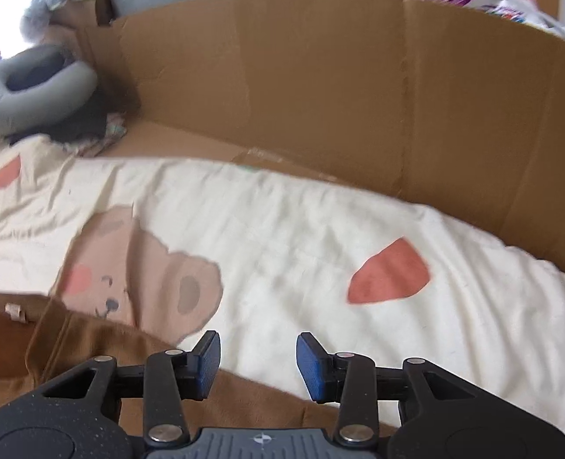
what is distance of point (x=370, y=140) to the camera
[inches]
about 12.7in
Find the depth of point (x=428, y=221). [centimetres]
about 28.6cm
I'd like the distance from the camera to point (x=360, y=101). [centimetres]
about 30.0cm
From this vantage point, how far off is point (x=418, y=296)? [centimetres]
about 23.5cm
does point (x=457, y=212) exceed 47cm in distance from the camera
no
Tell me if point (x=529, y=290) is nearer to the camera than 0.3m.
yes
